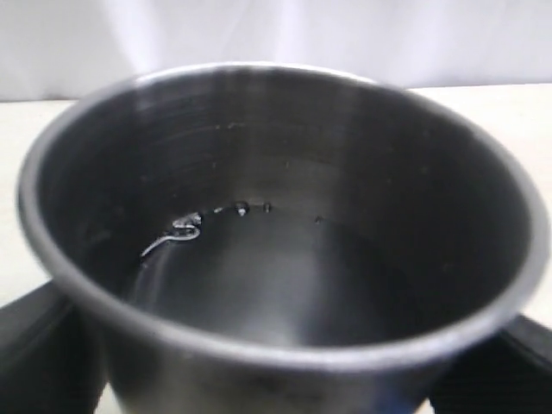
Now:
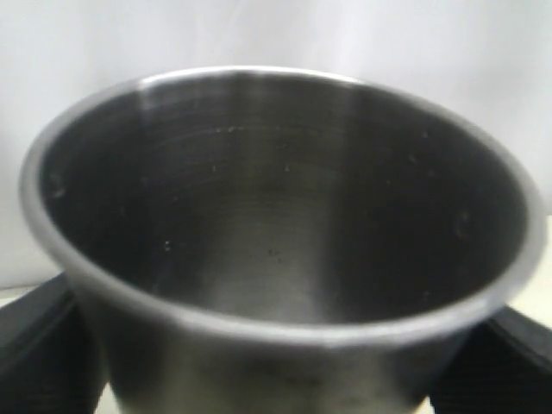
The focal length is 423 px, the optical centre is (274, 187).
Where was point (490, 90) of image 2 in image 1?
out of view
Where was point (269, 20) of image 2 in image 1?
out of view
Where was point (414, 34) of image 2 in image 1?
out of view
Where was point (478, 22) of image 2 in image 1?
out of view
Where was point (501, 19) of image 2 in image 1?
out of view
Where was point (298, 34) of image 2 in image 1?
out of view
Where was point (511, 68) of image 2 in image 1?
out of view
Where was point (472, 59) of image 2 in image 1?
out of view
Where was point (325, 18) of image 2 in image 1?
out of view
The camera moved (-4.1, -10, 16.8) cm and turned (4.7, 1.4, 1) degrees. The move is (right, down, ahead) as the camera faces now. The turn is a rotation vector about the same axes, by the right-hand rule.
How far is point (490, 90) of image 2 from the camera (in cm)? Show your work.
Match in image 1: out of view, so can't triangulate
Depth ≈ 26.7 cm
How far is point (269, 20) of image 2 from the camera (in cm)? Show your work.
Match in image 1: out of view, so can't triangulate
Depth ≈ 22.1 cm
